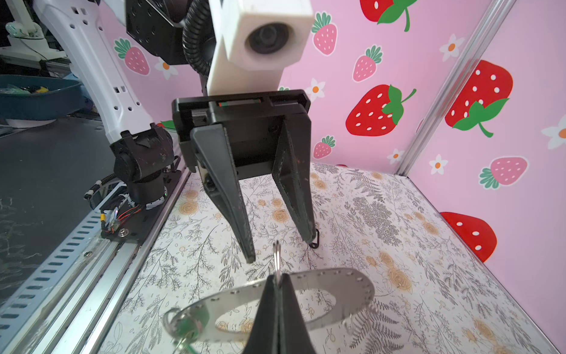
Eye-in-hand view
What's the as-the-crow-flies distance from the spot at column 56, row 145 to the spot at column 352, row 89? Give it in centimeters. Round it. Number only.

82

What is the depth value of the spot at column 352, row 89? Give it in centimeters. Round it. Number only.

63

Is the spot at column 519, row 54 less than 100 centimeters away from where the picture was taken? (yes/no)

Yes

